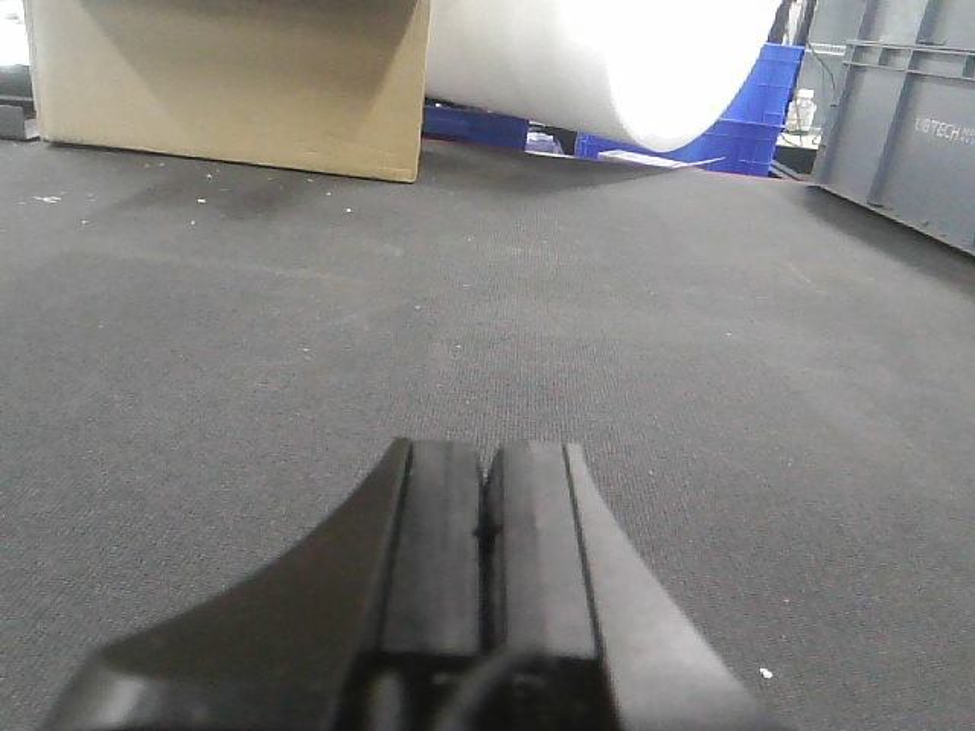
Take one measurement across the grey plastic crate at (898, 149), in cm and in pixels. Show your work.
Actual size ≈ 22.6 cm
Opposite edges: (893, 216), (908, 46)
Size in the image = sqrt((908 - 893)^2 + (216 - 46)^2) = 171 px
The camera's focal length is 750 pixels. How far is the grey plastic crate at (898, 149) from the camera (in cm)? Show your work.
Distance from the camera = focal length * actual size / size in the image = 750 * 22.6 / 171 = 99.1 cm
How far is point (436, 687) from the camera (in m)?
0.073
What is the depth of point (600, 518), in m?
0.096
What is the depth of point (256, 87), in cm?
92.1
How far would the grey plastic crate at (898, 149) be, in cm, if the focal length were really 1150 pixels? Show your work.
Distance from the camera = focal length * actual size / size in the image = 1150 * 22.6 / 171 = 152.0 cm
